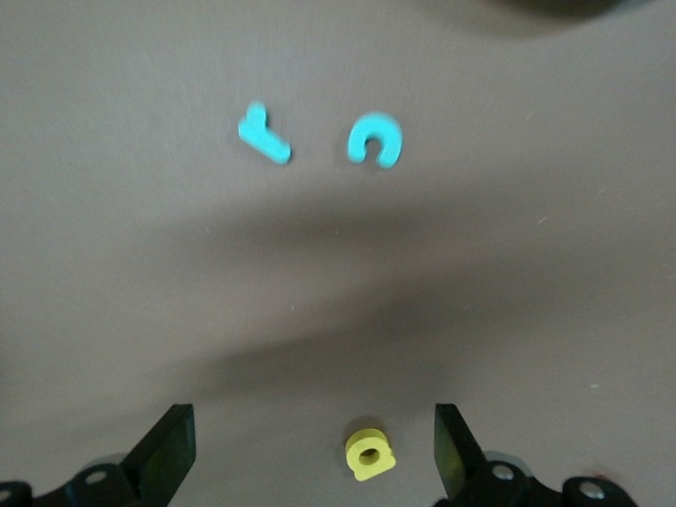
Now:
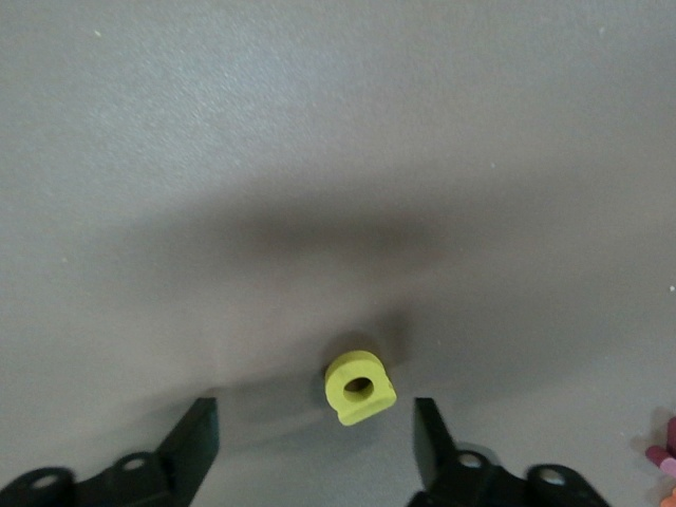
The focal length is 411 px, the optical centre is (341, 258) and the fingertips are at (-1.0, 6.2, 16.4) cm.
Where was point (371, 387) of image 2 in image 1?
[377, 454]
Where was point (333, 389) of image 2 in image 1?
[351, 455]
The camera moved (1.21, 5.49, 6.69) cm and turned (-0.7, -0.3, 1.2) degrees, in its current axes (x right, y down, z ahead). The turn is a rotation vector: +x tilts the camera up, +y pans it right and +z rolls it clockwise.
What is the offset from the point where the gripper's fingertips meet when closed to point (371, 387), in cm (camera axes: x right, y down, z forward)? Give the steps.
In image 1: (377, 454)
Lens distortion: small
Corrected for the turn = (377, 454) rotated by (0.7, 0.3, -1.2) degrees = (383, 447)
Shift in y = 447 − 387 = 60 px
Pixels from centre = 447 − 258 = 189 px
Depth = (focal length × move down − pixels from centre × move ahead) ÷ shift = (411 × 5.49 − 189 × 6.69) ÷ 60 = (2256.39 − 1264.41) ÷ 60 = 991.98 ÷ 60 = 16.5 cm
Right of the camera = (x − centre x) × depth ÷ focal length = (371 − 341) × 16.5 ÷ 411 = 1.2 cm
Down from the camera = (y − centre y) × depth ÷ focal length = (387 − 258) × 16.5 ÷ 411 = 5.2 cm
Offset = (right, down, depth) − fingertips = (1.2, 5.2, 16.5) − (-1.0, 6.2, 16.4) = (2.2, -1.0, 0.1) cm
If I closed now, would that point be between the fingertips? maybe
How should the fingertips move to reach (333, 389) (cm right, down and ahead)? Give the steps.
In image 1: (351, 455)
Lens distortion: small
Corrected for the turn = (351, 455) rotated by (0.7, 0.3, -1.2) degrees = (357, 449)
Shift in y = 449 − 389 = 60 px
Pixels from centre = 449 − 258 = 191 px
Depth = (focal length × move down − pixels from centre × move ahead) ÷ shift = (411 × 5.49 − 191 × 6.69) ÷ 60 = (2256.39 − 1277.79) ÷ 60 = 978.6 ÷ 60 = 16.3 cm
Right of the camera = (x − centre x) × depth ÷ focal length = (333 − 341) × 16.3 ÷ 411 = -0.3 cm
Down from the camera = (y − centre y) × depth ÷ focal length = (389 − 258) × 16.3 ÷ 411 = 5.2 cm
Offset = (right, down, depth) − fingertips = (-0.3, 5.2, 16.3) − (-1.0, 6.2, 16.4) = (0.7, -1.0, -0.1) cm
If I closed now, would that point be between the fingertips? yes
